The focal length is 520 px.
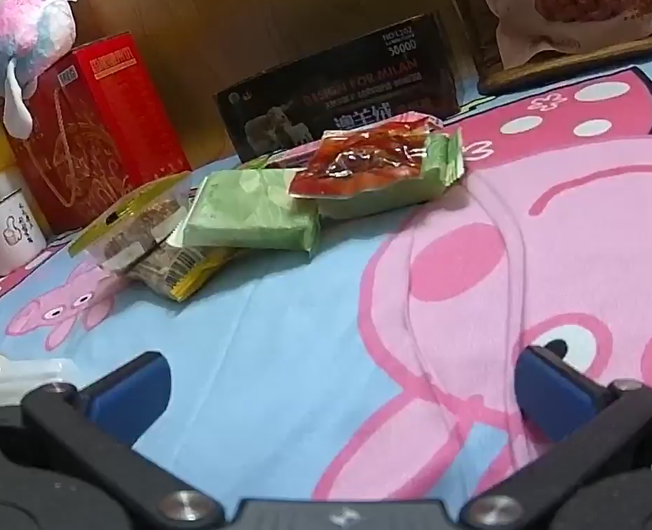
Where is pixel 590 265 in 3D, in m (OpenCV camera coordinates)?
(0.095, 0.001, 0.171)

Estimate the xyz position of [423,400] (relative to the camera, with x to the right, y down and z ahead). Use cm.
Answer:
(3.0, 4.2, 15.7)

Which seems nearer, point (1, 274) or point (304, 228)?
point (304, 228)

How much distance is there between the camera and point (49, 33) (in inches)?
20.46

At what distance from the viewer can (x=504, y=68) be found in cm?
44.5

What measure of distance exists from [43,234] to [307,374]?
599 millimetres

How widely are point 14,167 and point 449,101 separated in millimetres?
570

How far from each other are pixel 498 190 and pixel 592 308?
103 mm

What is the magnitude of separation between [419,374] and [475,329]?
0.03 meters

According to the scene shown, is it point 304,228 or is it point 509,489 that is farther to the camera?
point 304,228

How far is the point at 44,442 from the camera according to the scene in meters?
0.07

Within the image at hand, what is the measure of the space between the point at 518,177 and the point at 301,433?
16.4cm

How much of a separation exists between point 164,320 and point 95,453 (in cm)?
21.6

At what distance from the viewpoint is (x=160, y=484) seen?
0.207 feet

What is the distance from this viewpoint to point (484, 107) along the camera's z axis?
1.240ft

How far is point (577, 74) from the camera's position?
356mm

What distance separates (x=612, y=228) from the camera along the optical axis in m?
0.18

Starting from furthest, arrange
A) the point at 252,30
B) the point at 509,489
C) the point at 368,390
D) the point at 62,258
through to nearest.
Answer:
1. the point at 252,30
2. the point at 62,258
3. the point at 368,390
4. the point at 509,489

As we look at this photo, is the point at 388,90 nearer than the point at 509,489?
No

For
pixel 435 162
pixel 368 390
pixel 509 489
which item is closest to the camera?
pixel 509 489

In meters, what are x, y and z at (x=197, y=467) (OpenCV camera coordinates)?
(-0.044, 0.071, 0.169)

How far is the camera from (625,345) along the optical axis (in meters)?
0.14

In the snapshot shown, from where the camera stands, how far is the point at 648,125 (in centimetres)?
23.3
